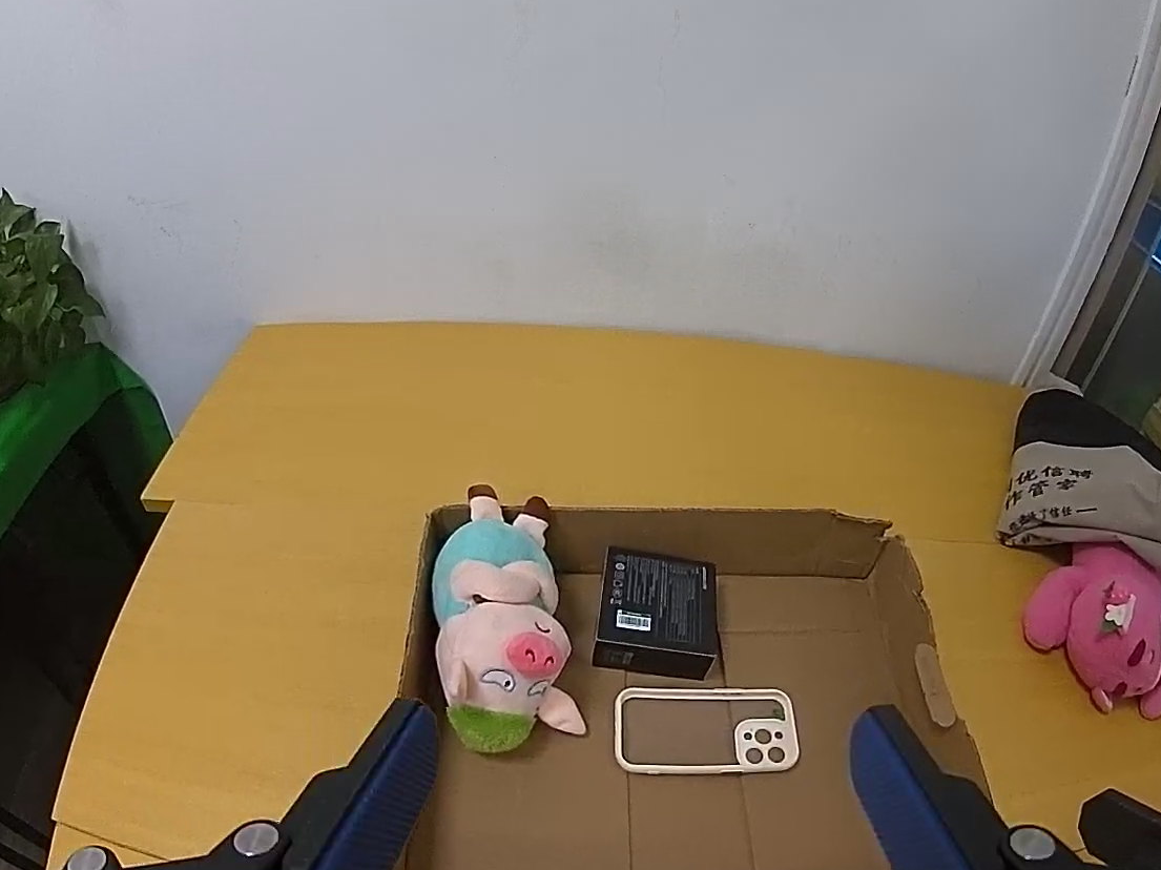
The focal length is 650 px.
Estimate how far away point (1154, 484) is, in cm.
58.8
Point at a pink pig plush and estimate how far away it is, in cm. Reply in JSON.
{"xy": [1108, 607], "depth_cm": 53.3}
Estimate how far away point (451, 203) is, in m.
0.785
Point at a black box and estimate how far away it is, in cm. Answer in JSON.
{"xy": [659, 602], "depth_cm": 55.0}
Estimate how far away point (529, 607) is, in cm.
47.9
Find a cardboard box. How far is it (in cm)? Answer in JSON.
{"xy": [542, 840], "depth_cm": 43.7}
